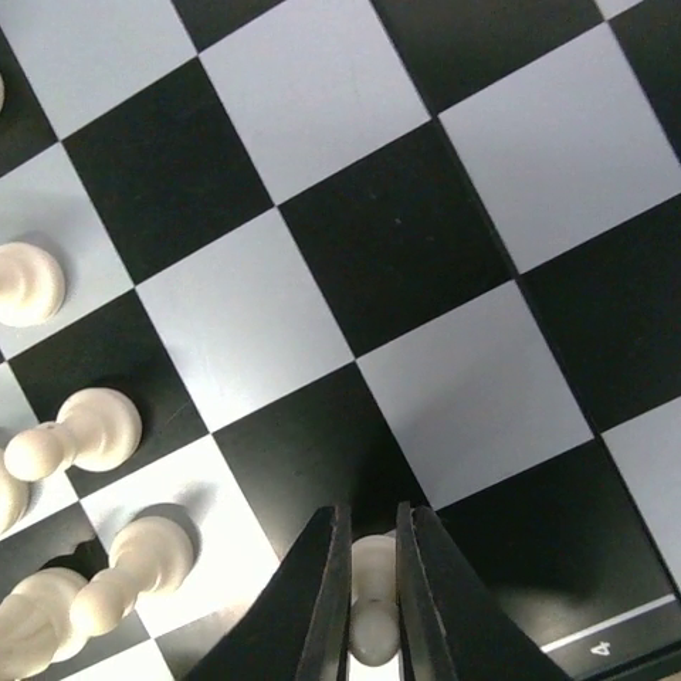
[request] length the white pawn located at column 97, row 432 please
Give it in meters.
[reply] My estimate is 0.023m.
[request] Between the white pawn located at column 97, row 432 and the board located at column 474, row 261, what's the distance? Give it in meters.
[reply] Somewhere around 0.074m.
